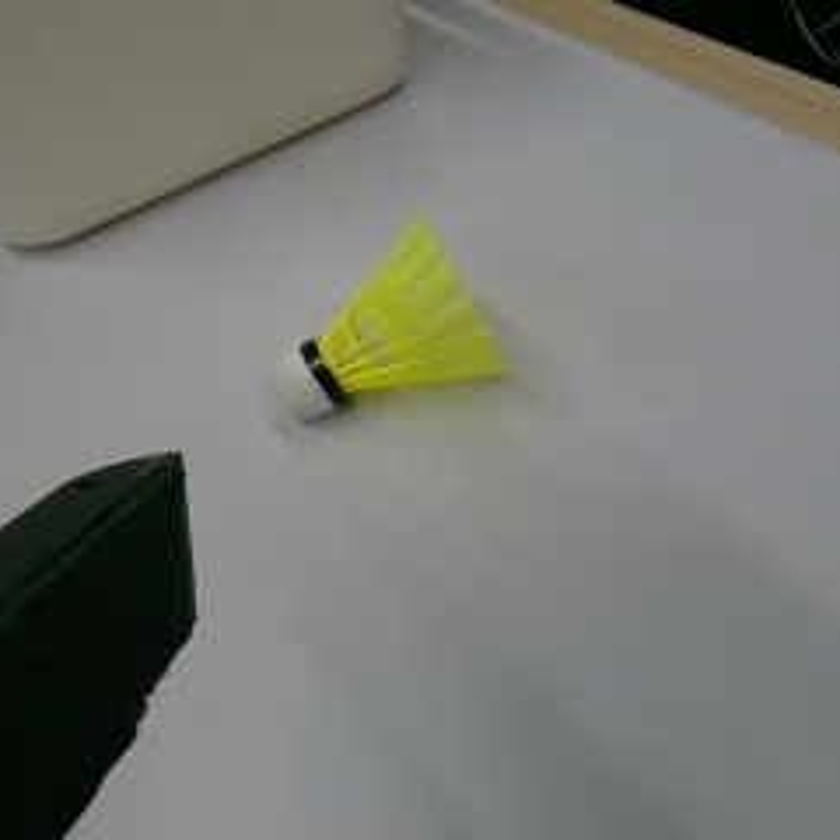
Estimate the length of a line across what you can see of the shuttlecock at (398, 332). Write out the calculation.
True size ≈ 7.7 cm
Edge pixels: (282, 401), (466, 293)
Size in pixels = √((466 − 282)² + (401 − 293)²) = 213 px
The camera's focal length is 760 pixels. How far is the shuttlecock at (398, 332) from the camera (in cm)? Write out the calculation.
Distance from the camera = focal length × true size ÷ size in pixels = 760 × 7.7 ÷ 213 = 27.5 cm
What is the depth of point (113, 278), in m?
0.346
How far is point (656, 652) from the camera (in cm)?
22.0
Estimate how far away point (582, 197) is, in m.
0.367
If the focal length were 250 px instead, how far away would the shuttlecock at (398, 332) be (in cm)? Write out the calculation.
Distance from the camera = focal length × true size ÷ size in pixels = 250 × 7.7 ÷ 213 = 9.0 cm
